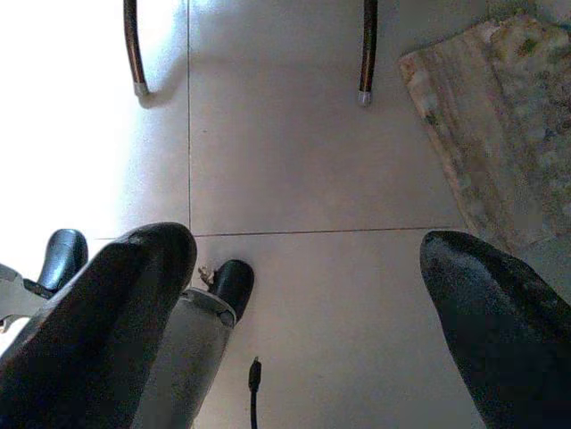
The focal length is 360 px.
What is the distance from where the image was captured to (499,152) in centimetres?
65.3

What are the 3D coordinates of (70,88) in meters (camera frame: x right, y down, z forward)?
(-0.376, -0.213, 0.627)

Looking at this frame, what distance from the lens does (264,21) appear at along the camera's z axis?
2.092 ft

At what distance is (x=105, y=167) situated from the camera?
2.046ft

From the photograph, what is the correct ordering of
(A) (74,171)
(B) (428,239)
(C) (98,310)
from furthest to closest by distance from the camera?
1. (A) (74,171)
2. (B) (428,239)
3. (C) (98,310)

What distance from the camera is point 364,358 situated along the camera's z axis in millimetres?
632

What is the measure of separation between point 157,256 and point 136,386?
2.6cm

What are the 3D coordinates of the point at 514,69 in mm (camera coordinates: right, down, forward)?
(414, -255, 653)

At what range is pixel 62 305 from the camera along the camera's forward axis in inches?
2.38

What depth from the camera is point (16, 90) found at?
2.057 ft

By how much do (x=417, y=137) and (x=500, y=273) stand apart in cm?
63.0

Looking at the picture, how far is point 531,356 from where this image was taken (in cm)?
6.1

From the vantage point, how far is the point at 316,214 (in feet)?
2.091

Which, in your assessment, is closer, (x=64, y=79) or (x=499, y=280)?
(x=499, y=280)

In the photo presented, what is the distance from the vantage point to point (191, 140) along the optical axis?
63.0cm

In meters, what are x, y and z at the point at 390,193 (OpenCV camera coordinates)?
(0.187, -0.030, 0.646)

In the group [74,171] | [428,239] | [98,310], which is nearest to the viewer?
[98,310]

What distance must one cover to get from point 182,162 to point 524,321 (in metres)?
0.617

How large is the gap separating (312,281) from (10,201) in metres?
0.538

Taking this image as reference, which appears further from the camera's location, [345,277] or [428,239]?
[345,277]

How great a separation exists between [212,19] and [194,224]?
0.365 m

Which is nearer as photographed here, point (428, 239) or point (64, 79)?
point (428, 239)

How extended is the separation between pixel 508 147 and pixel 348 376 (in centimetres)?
50.2
